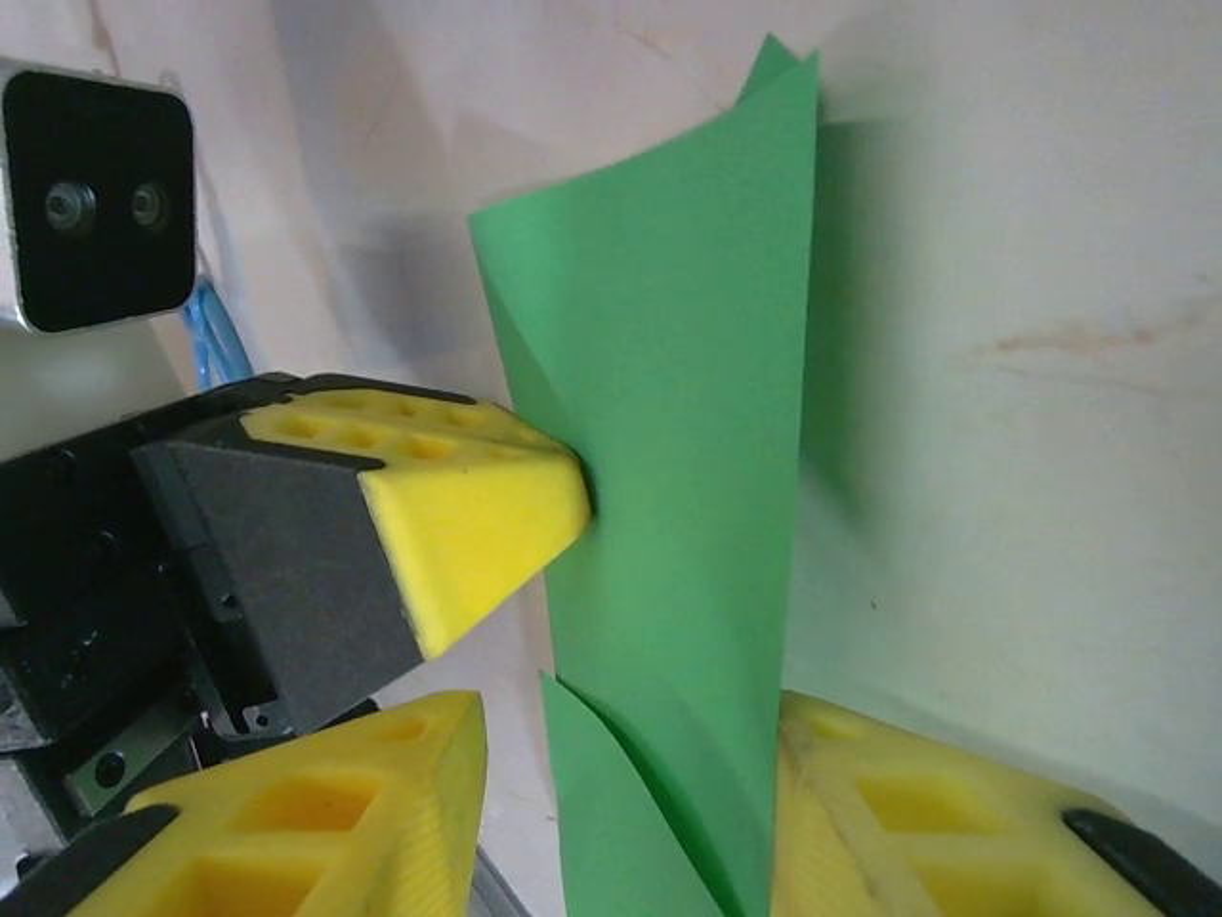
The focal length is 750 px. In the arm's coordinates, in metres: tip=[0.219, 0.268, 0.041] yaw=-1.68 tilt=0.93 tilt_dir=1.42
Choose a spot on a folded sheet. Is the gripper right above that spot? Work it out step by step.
Folded sheet: pixel (669, 478)
Where the gripper would land: (764, 647)
Gap right in the image ≈ -0.024 m
Gap up in the image ≈ 0.016 m
Image right, in the arm's axes = (cos(yaw), sin(yaw)) = (cos(-1.68), sin(-1.68)) = (-0.109, -0.994)
Image up, in the arm's axes = (-sin(yaw), cos(yaw)) = (0.994, -0.109)
Move = gap right * image right + gap up * image up = -0.024 * (-0.109, -0.994) + 0.016 * (0.994, -0.109) = (0.019, 0.022) m
Target = tip + move = (0.219, 0.268) + (0.019, 0.022) = (0.238, 0.290) m
Distance to move = sqrt(0.019^2 + 0.022^2) = 0.029 m
Lined up (within 0.02 m)? 0.029 >= 0.02, so no
